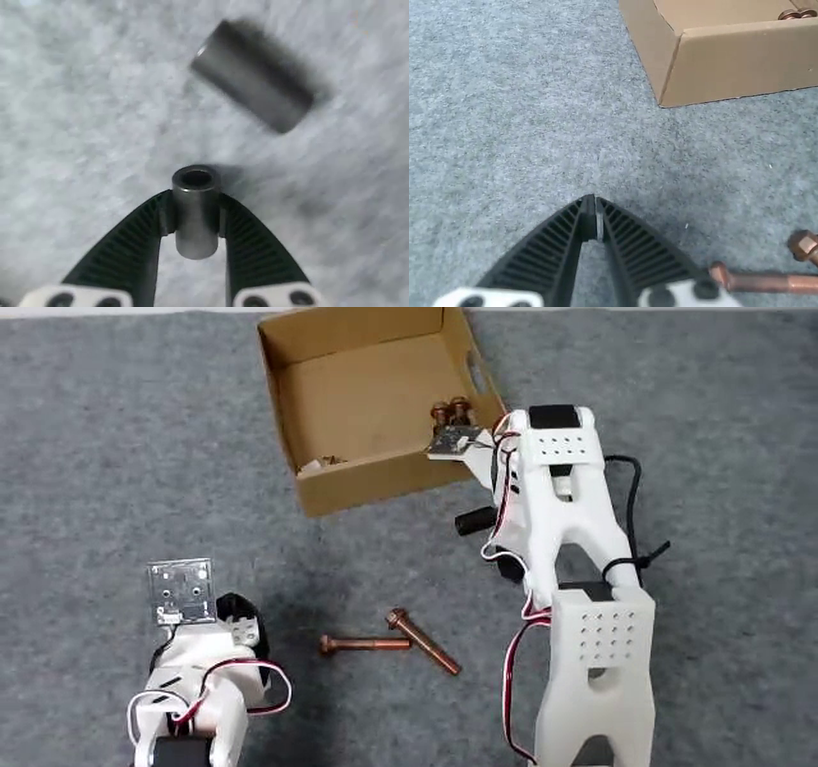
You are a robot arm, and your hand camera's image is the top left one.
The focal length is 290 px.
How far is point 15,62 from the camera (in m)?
0.107

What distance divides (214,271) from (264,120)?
0.326 ft

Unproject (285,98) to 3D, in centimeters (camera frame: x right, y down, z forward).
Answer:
(2.2, -1.6, 8.3)

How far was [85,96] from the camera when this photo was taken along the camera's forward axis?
110 mm

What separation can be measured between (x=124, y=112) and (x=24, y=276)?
157mm

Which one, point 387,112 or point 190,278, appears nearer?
point 387,112

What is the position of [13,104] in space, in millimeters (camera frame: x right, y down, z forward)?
(-81, -20, 118)

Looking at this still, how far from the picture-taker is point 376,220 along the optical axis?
4.69 inches

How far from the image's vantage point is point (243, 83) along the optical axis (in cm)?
8.1

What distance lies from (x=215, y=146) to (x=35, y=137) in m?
0.079

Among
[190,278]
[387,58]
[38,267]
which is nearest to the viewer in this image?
[387,58]

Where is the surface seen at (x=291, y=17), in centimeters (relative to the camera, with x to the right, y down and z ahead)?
(2.4, -4.0, 8.5)

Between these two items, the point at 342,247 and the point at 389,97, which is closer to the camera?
the point at 389,97

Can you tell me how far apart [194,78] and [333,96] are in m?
0.047

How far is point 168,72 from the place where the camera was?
10.0cm

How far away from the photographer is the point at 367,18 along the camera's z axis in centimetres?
8.3

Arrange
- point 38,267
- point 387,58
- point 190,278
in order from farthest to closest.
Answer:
point 38,267 → point 190,278 → point 387,58

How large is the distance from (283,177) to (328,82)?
1.59 inches

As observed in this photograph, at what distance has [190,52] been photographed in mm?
95

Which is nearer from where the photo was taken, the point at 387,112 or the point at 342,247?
the point at 387,112

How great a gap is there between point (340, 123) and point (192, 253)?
7.9 centimetres

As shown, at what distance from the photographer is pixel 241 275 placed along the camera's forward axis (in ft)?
0.277

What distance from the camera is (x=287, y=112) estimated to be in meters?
0.084
